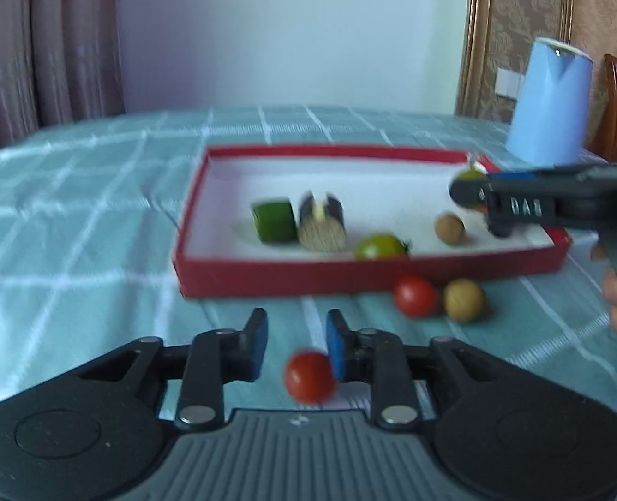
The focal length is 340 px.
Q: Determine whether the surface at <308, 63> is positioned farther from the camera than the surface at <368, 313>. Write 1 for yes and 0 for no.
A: 1
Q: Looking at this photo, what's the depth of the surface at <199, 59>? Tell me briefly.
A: 1019mm, roughly.
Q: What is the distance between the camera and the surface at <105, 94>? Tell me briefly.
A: Approximately 1034mm.
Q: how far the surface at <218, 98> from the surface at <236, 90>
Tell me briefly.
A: 75mm or so.
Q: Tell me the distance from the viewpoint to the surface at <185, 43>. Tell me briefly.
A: Around 984mm.
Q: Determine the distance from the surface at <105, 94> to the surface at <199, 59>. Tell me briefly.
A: 396mm or so.
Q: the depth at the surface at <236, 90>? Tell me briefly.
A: That's 1084mm.
